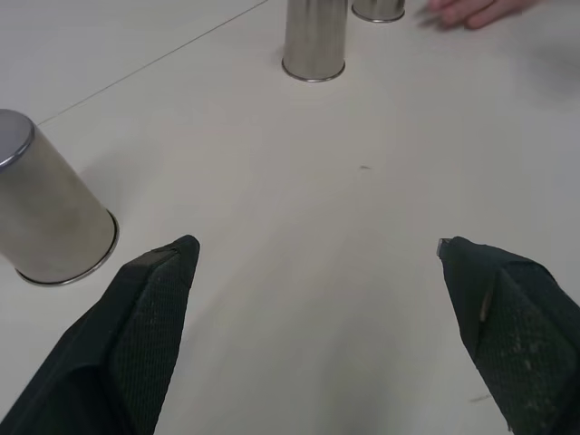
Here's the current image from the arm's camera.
- Where along the depth axis is point (31, 279), counting from the camera?
- Around 20.5 centimeters.
- which is nearer, point (66, 335) or point (91, 104)
- Point (66, 335).
- If you measured from the camera, would point (8, 272) or point (518, 392) be closer?
- Point (518, 392).
- How far from the camera would you say point (140, 288) is?
- Around 6.9 centimeters.
- the camera and point (147, 398) less than 3.5 centimeters apart? (yes/no)
- No.
- From point (31, 279), how far is point (66, 335)?
- Around 18.2 centimeters.
- Let me check the distance from point (518, 392) to point (8, 272).
- Around 25.2 centimeters.
- Please estimate how far point (140, 288) lies from point (91, 104).
- Around 28.9 centimeters.
